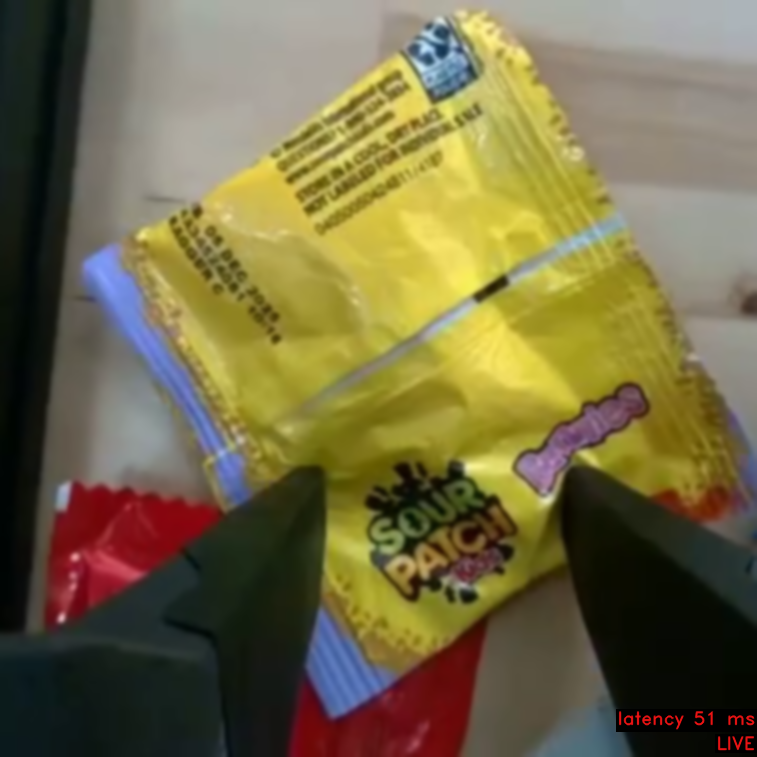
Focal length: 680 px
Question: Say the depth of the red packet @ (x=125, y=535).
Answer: I'd say 107 millimetres.

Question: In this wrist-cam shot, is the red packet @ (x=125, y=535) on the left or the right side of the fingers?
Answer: My answer: left.

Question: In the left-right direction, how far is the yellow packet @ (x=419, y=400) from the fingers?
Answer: Probably 6 millimetres left.

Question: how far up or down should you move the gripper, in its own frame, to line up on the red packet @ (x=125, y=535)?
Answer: 3 millimetres down in the wrist view.

